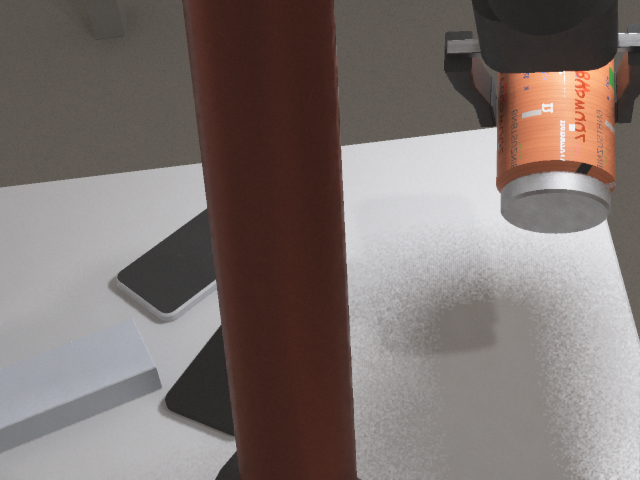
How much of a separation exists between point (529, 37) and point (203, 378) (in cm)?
38.8

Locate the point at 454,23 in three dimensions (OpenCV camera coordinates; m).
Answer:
(0.236, -0.380, 2.636)

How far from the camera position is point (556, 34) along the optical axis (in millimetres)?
844

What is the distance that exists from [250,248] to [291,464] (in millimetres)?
147

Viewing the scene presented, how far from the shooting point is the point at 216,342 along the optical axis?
3.682ft

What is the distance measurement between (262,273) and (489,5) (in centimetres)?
23.1

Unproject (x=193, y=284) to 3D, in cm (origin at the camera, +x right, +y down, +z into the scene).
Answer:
(-9.8, 3.5, 116.8)

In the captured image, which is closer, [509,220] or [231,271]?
[231,271]

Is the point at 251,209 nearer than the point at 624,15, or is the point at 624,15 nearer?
the point at 251,209

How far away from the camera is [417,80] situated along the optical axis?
8.319 feet

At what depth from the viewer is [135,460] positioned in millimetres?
1062

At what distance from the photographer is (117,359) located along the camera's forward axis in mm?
1100

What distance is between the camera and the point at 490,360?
1.090m

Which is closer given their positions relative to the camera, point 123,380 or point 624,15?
point 123,380

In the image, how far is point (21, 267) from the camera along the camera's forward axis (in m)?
1.216

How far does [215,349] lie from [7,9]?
1857mm

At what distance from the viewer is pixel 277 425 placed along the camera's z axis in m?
0.774
